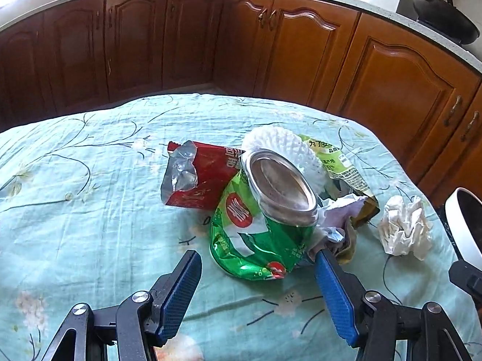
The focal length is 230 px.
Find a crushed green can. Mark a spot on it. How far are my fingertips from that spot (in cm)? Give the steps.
Where the fingertips would meet: at (255, 254), depth ≈ 13.1 cm
Crushed green can: at (265, 215), depth ≈ 10.6 cm
Forward = object depth − fingertip depth = 10.6 − 13.1 = -2.5 cm
Right of the fingertips ≈ 0.5 cm
Down from the fingertips ≈ -2.6 cm
Total distance = √(forward² + right² + down²) = √((-2.5)² + 0.5² + (-2.6)²) = 3.6 cm
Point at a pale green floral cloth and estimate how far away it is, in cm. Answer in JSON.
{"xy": [257, 354], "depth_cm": 12.1}
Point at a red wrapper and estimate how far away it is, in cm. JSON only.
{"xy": [215, 164], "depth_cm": 15.4}
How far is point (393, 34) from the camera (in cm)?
46.7
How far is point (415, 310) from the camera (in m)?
0.064
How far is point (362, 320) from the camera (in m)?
0.065
